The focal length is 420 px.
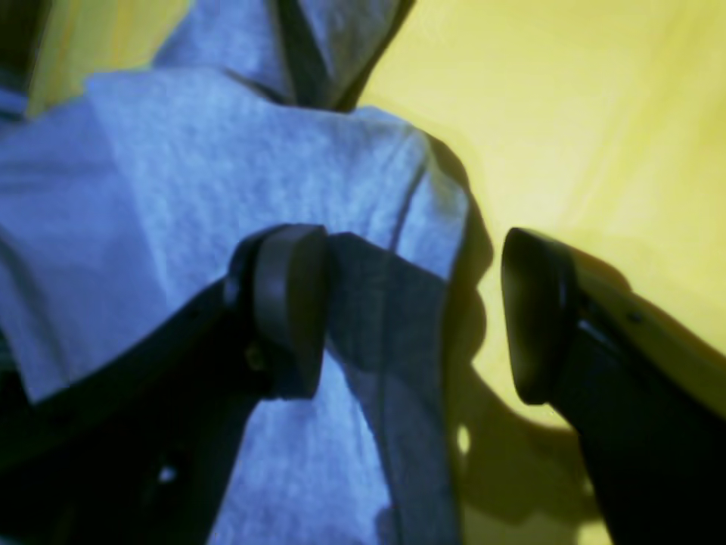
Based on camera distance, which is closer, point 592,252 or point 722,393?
point 722,393

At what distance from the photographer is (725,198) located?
0.080m

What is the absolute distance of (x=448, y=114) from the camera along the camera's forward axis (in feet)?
0.432

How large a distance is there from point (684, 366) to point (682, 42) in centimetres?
8.1

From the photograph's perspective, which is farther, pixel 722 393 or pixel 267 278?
pixel 267 278

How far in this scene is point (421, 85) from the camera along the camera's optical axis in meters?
0.140

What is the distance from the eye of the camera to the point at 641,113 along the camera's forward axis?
0.094 meters

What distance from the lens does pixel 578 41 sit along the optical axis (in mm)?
106

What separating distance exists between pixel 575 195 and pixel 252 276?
0.266ft

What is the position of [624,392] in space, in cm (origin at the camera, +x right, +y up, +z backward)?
(4.3, -2.0, -6.3)

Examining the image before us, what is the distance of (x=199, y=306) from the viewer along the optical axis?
0.278 feet

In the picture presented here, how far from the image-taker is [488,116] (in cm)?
12.2

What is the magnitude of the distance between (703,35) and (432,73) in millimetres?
76

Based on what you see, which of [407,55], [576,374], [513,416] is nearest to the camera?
[576,374]

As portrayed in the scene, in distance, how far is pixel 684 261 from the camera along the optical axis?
83 mm

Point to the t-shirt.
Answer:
(152, 190)

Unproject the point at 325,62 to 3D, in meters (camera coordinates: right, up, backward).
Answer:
(-0.013, 0.074, -0.149)

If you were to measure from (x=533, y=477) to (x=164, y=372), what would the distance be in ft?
0.293
